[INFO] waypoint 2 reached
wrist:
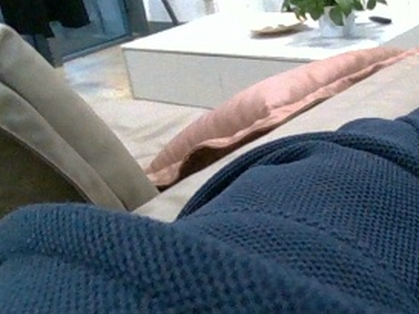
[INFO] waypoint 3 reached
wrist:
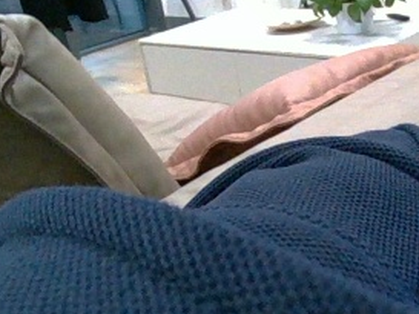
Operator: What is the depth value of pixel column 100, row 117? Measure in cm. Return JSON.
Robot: {"estimate_cm": 67.8}
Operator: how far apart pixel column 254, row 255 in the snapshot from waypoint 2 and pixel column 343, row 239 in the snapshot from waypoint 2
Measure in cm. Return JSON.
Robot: {"estimate_cm": 1.8}
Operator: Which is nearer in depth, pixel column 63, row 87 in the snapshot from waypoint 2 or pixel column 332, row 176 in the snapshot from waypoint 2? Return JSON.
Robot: {"estimate": "pixel column 332, row 176 in the snapshot from waypoint 2"}
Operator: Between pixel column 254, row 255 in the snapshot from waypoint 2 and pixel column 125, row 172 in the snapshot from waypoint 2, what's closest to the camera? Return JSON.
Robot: {"estimate": "pixel column 254, row 255 in the snapshot from waypoint 2"}
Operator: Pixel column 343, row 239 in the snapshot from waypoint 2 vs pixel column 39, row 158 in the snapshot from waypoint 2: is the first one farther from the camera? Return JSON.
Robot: {"estimate": false}
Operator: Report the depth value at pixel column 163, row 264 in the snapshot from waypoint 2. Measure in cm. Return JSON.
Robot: {"estimate_cm": 6.2}
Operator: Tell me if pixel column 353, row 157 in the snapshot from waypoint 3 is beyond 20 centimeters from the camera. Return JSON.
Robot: {"estimate": false}
